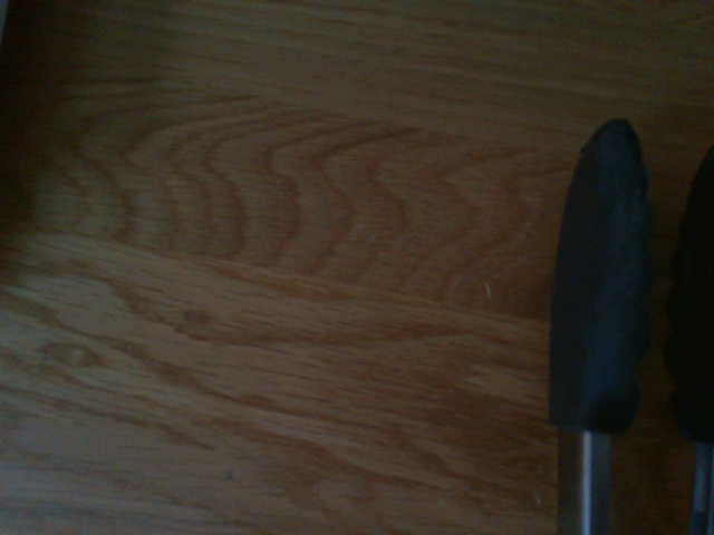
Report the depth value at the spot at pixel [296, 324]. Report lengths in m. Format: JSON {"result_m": 0.196}
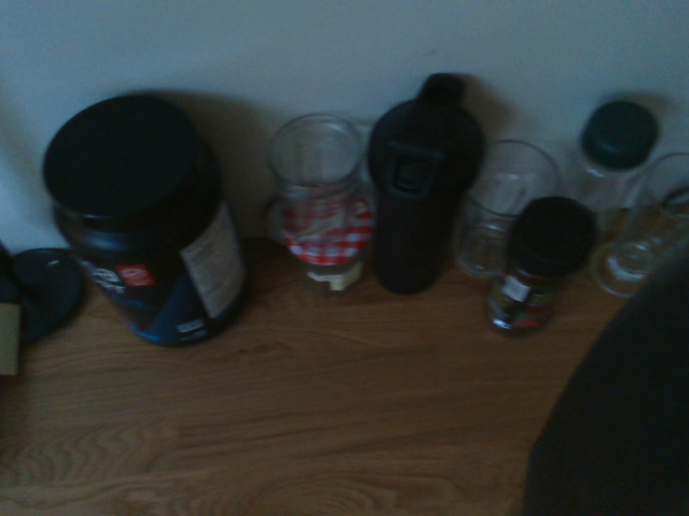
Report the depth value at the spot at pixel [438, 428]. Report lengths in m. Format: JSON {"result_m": 0.601}
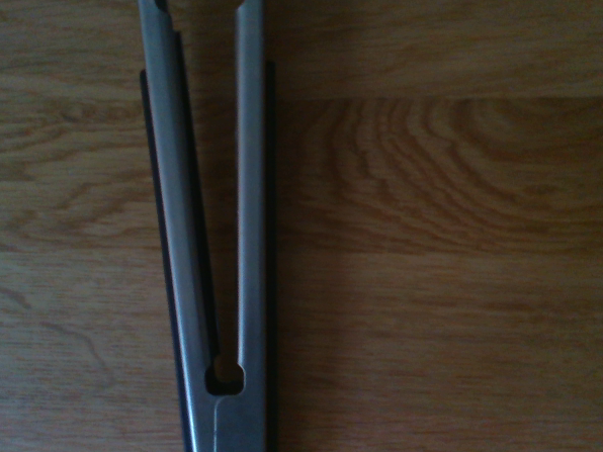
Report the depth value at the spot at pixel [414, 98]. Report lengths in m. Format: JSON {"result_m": 0.203}
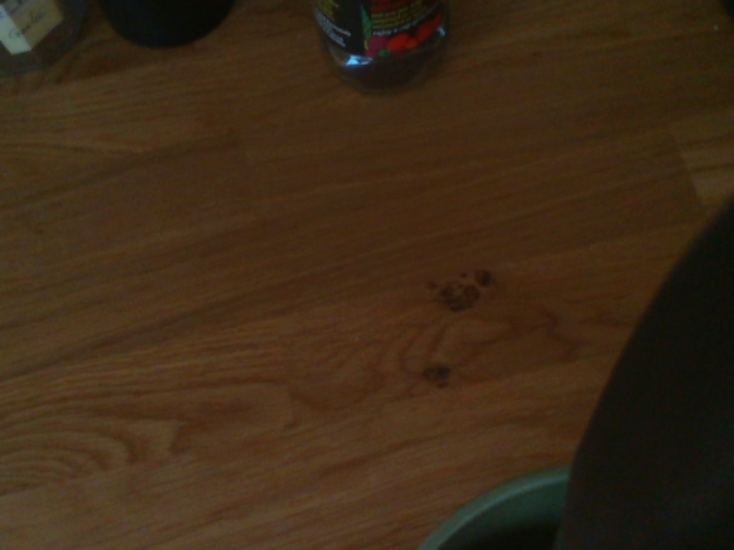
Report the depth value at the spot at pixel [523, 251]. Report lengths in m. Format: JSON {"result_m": 0.419}
